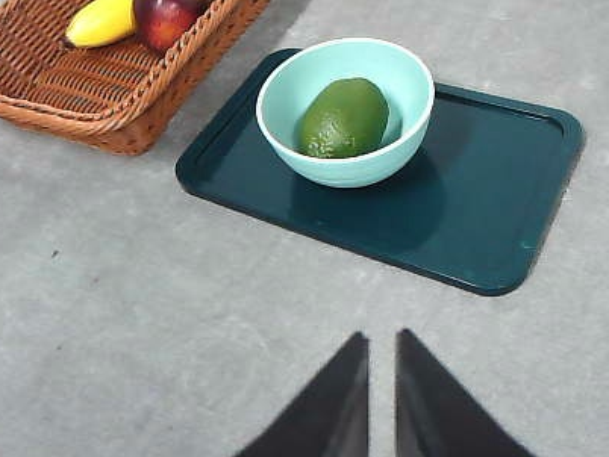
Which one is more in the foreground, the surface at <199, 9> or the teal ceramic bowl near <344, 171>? The teal ceramic bowl near <344, 171>
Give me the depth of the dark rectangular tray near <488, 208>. About 44.4 cm
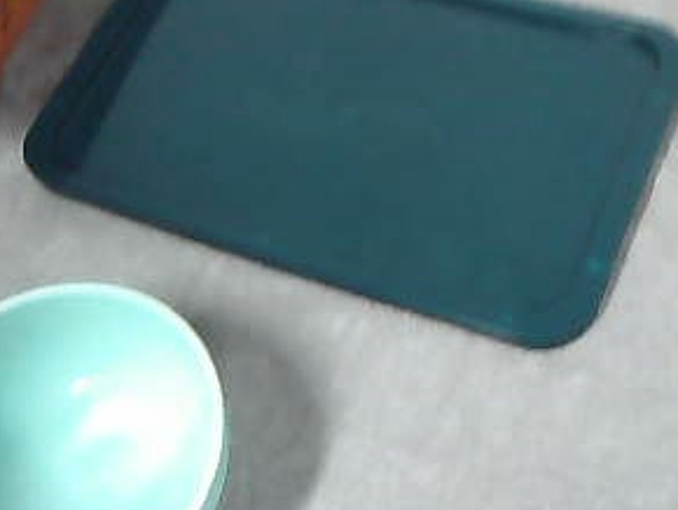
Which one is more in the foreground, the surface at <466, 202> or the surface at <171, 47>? The surface at <466, 202>
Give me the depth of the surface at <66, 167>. About 48.6 cm
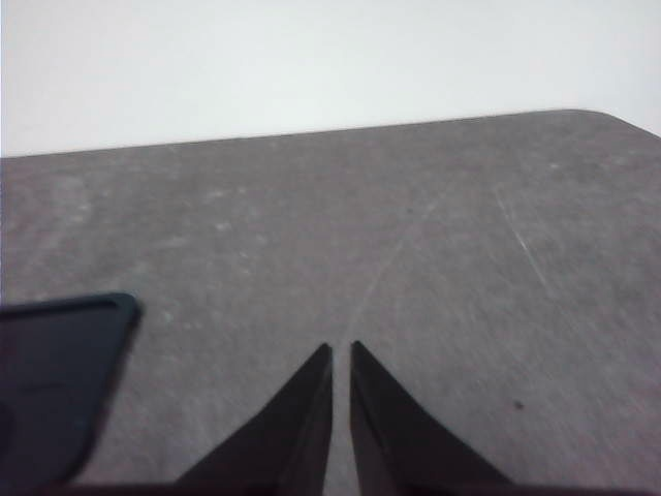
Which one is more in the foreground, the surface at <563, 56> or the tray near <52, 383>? The tray near <52, 383>
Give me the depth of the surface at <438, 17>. About 64.3 cm
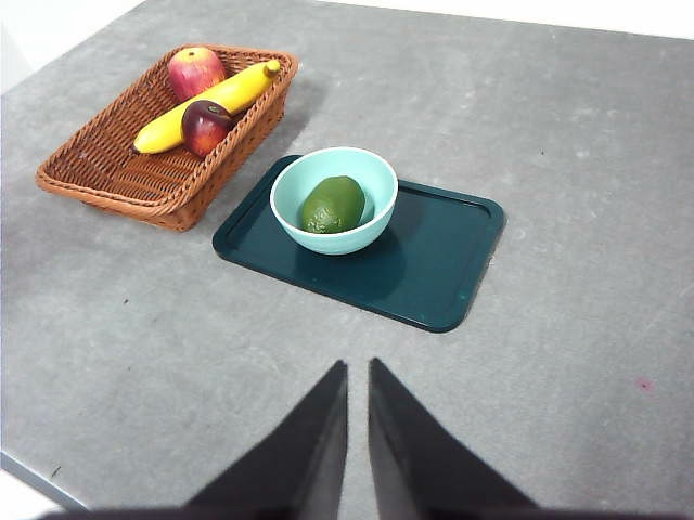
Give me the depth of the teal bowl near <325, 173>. About 48.6 cm
